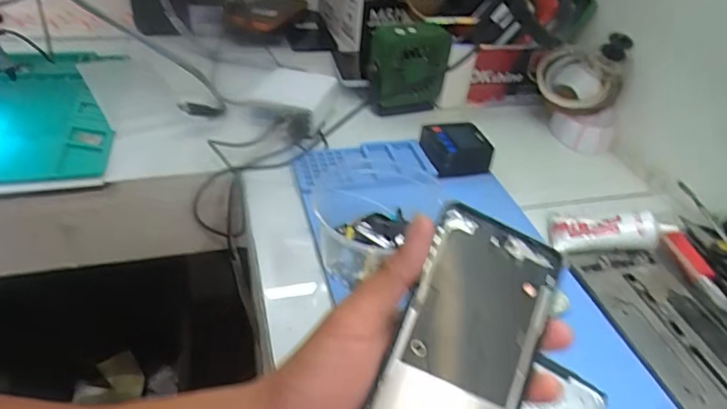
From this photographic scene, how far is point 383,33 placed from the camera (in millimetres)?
591

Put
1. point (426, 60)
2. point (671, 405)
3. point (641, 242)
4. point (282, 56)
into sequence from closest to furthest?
point (671, 405)
point (641, 242)
point (426, 60)
point (282, 56)

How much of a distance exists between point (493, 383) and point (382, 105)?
1.526ft

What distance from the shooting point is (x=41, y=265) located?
0.531 meters

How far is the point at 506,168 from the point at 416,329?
528 mm

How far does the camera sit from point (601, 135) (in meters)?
0.611

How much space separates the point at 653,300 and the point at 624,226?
0.223ft

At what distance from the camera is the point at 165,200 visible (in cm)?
54.3

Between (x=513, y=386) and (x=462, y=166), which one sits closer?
(x=513, y=386)

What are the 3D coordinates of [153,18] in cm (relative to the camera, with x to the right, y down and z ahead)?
(-31.1, -27.6, 73.2)

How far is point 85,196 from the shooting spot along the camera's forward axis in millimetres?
502

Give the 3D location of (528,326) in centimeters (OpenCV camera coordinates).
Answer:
(8.4, 6.2, 25.2)

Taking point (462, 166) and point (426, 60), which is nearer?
point (462, 166)

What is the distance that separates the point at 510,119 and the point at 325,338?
56.9 cm

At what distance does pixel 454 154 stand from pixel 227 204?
254 mm

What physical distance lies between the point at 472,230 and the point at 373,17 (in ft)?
1.956

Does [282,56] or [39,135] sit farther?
[282,56]

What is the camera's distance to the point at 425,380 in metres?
0.237

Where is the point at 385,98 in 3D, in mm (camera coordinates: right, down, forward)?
(29, -139, 647)

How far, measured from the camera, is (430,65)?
633 mm

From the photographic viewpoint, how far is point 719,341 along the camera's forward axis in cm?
39.7

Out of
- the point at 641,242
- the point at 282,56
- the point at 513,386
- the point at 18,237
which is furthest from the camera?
the point at 282,56

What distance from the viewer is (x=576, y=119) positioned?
2.010ft
